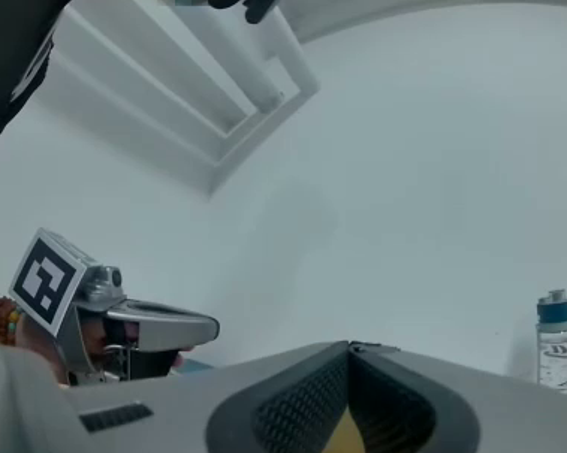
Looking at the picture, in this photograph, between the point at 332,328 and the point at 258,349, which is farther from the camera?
the point at 258,349

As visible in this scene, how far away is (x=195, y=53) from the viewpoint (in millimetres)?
863

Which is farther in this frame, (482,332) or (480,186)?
(480,186)

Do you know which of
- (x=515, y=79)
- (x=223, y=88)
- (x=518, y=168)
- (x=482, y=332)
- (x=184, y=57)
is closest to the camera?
(x=482, y=332)

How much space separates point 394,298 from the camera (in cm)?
48.4

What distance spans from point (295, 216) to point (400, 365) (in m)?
0.672

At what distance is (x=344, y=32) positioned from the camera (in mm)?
998

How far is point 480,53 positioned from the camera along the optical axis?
516 mm

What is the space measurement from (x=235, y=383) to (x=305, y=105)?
1023 mm

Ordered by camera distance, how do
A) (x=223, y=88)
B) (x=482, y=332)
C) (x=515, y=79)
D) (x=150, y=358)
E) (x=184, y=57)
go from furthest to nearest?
(x=223, y=88)
(x=184, y=57)
(x=515, y=79)
(x=482, y=332)
(x=150, y=358)

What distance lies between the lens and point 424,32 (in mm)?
700

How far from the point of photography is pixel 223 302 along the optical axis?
0.809 m

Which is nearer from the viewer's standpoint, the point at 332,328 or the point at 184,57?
the point at 332,328

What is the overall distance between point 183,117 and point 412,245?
110.6 cm

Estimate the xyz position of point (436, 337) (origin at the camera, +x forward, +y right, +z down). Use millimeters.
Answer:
(399, 332, 258)

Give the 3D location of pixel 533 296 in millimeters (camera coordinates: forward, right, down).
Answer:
(288, 534, 161)

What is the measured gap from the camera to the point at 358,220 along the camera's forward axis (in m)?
0.605

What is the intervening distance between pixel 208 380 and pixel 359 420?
7.3 centimetres

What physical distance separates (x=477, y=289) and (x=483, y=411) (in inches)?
20.30

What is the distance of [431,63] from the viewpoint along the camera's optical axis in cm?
62.4

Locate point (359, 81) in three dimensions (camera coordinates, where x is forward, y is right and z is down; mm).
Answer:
(789, 280, -597)

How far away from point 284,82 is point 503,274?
4.015 ft

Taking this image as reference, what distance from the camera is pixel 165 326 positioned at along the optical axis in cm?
18.6
